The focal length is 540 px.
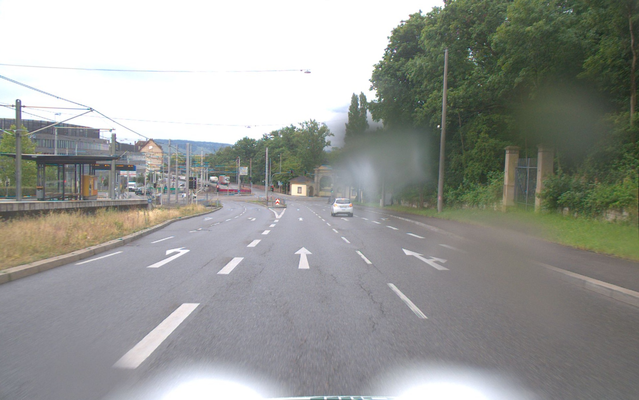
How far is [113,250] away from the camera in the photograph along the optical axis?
15.7m

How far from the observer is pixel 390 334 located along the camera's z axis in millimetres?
6333

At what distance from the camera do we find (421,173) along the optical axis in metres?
50.8

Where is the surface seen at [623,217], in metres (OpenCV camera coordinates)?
(11.27, 0.73, 20.24)

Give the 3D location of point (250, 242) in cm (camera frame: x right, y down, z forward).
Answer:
(-267, 156, 1940)

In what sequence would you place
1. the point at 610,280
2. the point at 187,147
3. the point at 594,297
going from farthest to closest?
the point at 187,147, the point at 610,280, the point at 594,297

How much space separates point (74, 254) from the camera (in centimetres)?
1334

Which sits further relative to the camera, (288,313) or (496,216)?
(496,216)

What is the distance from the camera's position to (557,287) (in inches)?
391

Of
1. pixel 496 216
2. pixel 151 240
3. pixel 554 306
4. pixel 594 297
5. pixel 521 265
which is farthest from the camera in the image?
pixel 496 216

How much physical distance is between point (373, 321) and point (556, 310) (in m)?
2.85

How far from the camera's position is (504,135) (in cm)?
4438

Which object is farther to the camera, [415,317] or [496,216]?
[496,216]

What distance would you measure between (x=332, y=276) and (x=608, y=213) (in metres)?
15.5

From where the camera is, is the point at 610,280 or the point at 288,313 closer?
the point at 288,313

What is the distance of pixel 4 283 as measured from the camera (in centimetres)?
934

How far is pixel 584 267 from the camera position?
11.7m

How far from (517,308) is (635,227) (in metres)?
13.9

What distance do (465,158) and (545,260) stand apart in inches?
1251

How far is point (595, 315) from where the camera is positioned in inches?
294

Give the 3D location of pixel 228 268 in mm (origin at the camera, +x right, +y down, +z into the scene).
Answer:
(-2128, 1522, 11908)

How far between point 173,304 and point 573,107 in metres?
44.9

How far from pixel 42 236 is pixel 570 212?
69.7 feet
